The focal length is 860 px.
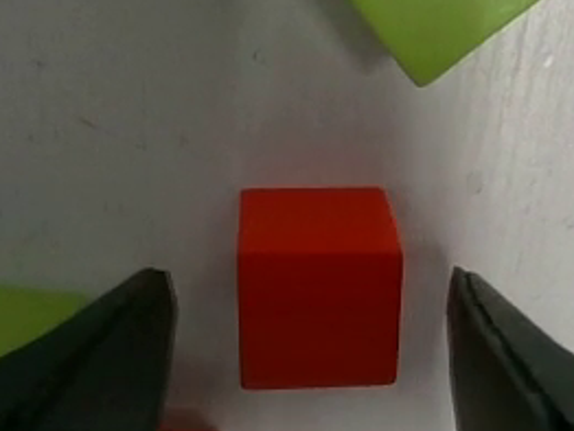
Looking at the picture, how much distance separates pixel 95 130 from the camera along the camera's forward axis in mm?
145

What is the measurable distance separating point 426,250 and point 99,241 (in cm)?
5.8

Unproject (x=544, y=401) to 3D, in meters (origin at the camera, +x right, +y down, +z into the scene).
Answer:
(0.027, 0.019, 0.088)

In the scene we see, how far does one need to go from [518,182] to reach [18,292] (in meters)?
0.091

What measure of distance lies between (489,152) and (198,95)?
0.051 m

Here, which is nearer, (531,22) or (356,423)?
(531,22)

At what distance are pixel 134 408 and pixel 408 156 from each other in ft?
0.201

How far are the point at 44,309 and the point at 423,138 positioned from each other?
7.2 cm

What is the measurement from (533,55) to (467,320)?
0.046m

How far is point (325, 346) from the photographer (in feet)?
0.441

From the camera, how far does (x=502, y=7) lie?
113 millimetres

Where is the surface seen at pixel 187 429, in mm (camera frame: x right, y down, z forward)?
(-19, 42, 170)

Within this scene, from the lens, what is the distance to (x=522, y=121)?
0.477 ft

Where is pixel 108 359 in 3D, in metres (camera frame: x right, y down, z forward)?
(-0.023, 0.019, 0.115)

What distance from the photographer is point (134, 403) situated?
5.06 inches

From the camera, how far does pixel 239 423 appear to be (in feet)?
0.556

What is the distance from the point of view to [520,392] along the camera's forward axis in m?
0.092

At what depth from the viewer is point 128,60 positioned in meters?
0.140

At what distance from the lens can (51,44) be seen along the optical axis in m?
0.139

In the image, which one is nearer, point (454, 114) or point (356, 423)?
point (454, 114)
